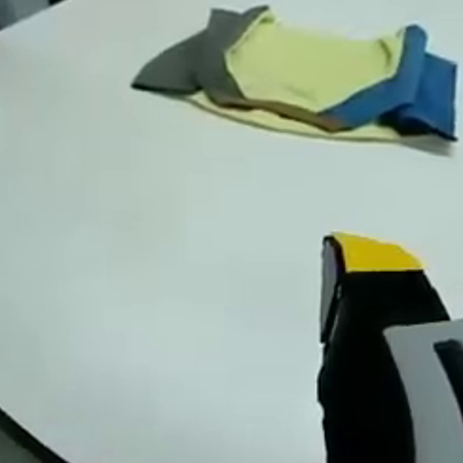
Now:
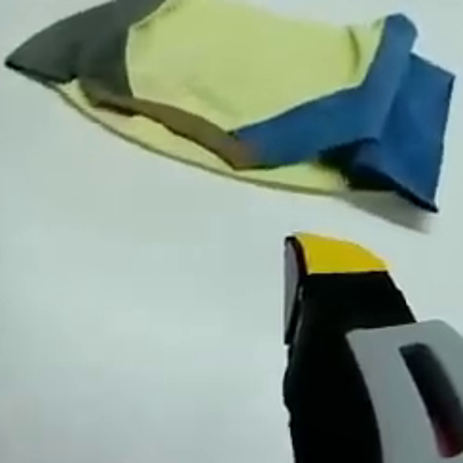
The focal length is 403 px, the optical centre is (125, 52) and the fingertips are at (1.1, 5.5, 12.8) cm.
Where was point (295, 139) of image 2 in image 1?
[361, 111]
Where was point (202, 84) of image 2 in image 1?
[291, 84]
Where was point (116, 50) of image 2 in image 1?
[223, 67]
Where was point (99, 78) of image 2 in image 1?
[218, 87]
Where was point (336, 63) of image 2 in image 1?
[376, 63]
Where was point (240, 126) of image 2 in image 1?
[324, 108]
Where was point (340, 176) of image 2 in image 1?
[393, 130]
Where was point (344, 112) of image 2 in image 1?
[388, 92]
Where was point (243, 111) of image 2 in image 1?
[324, 98]
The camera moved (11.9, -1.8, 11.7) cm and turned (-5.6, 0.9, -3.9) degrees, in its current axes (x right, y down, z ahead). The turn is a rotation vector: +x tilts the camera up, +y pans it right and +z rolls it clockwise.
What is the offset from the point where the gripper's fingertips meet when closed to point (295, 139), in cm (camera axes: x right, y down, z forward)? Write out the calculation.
In image 1: (361, 111)
Lens distortion: too large to triangulate
Depth by eye ≈ 24.8 cm
Right of the camera ≈ 11.3 cm
Down from the camera ≈ 5.8 cm
From the fingertips = (right, down, depth) - fingertips = (11.3, 5.8, 24.8) - (1.1, 5.5, 12.8) = (10.2, 0.3, 12.0) cm
Between the fingers? no
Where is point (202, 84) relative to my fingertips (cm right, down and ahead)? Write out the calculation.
In image 1: (291, 84)
Lens distortion: too large to triangulate
Depth by eye ≈ 32.1 cm
Right of the camera = (x - centre x) · depth / focal length = (202 - 125) · 32.1 / 403 = 6.1 cm
Down from the camera = (y - centre y) · depth / focal length = (84 - 52) · 32.1 / 403 = 2.5 cm
From the fingertips = (right, down, depth) - fingertips = (6.1, 2.5, 32.1) - (1.1, 5.5, 12.8) = (5.0, -3.0, 19.3) cm
Between the fingers? no
